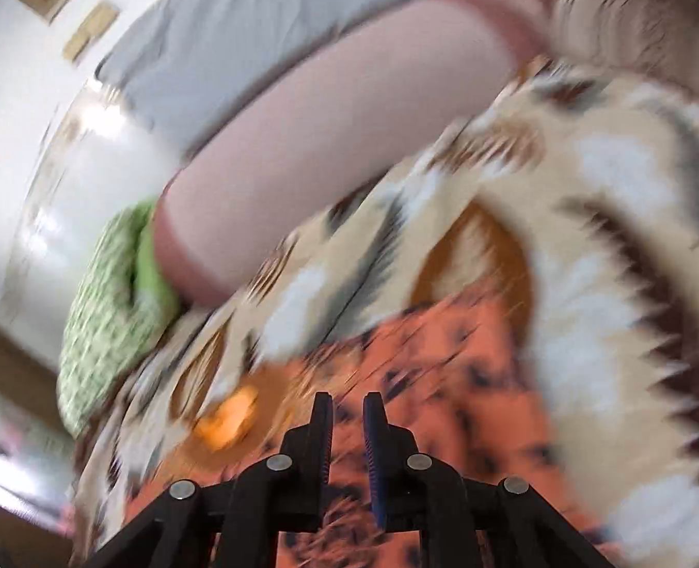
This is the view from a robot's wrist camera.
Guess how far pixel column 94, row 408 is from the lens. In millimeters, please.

Close to 463 millimeters.

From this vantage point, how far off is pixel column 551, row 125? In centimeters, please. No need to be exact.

Somewhere near 25 centimeters.

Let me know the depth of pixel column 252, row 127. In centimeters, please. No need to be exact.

44 centimeters from the camera.

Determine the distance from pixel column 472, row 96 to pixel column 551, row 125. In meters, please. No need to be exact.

I'd say 0.19 meters.

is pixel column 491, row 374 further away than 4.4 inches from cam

Yes.

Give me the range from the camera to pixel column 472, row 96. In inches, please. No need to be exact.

Roughly 16 inches from the viewpoint.

